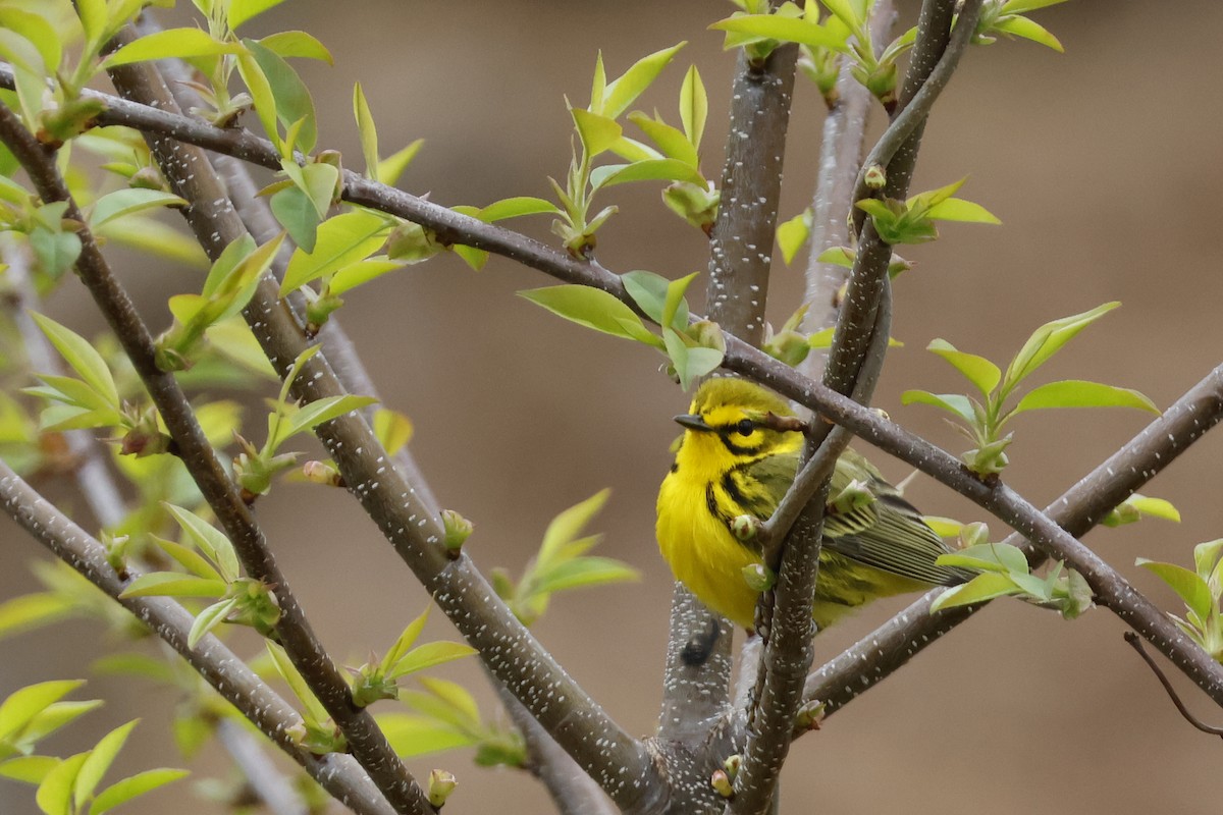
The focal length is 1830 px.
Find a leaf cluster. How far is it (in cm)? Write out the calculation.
Position in the image: (1001, 387)
Edges: (903, 402), (1142, 395)
Apparent size = √((1142 - 903)² + (402 - 395)²) = 239 px
Physical size ≈ 7.3 cm
Distance = focal length · physical size / apparent size = 1830 · 7.3 / 239 = 55.9 cm
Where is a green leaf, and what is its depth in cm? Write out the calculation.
Position in the image: (1082, 397)
Edges: (1021, 398), (1154, 402)
Apparent size = √((1154 - 1021)² + (402 - 398)²) = 133 px
Physical size ≈ 4.0 cm
Distance = focal length · physical size / apparent size = 1830 · 4.0 / 133 = 55.0 cm
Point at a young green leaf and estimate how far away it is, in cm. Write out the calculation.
Position in the image: (170, 47)
Edges: (106, 57), (240, 45)
Apparent size = √((240 - 106)² + (57 - 45)²) = 135 px
Physical size ≈ 3.7 cm
Distance = focal length · physical size / apparent size = 1830 · 3.7 / 135 = 50.2 cm
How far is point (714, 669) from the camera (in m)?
0.78
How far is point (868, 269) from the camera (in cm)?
51.6
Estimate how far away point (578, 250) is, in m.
0.54
